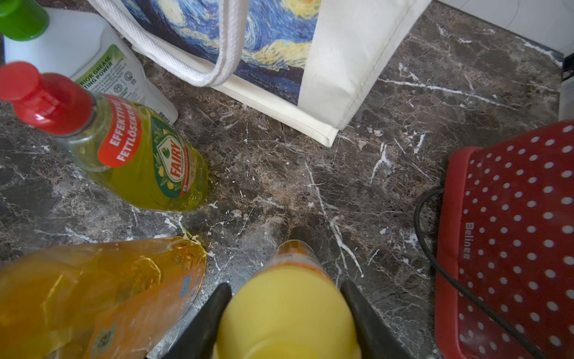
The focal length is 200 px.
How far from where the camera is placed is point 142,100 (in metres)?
0.24

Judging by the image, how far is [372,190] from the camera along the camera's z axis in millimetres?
310

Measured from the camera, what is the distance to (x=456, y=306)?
24.6 centimetres

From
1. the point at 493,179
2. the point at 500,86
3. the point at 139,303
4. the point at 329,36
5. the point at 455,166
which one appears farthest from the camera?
the point at 500,86

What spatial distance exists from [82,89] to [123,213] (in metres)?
0.22

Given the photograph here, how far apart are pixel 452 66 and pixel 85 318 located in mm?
556

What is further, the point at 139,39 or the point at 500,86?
the point at 500,86

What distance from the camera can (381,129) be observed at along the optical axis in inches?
13.15

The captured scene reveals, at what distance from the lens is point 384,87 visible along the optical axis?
1.158ft

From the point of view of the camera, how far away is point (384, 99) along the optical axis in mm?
347

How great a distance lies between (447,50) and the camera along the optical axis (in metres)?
0.38

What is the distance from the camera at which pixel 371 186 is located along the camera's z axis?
312 millimetres

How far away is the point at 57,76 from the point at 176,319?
0.22 metres

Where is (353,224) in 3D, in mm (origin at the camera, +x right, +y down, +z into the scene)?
(99, 64, 297)

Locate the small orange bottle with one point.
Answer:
(285, 313)

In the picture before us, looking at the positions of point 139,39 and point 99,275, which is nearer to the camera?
point 99,275

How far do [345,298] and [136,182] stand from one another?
0.17 metres

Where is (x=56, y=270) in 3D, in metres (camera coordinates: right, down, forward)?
(-0.115, 0.043, 0.101)
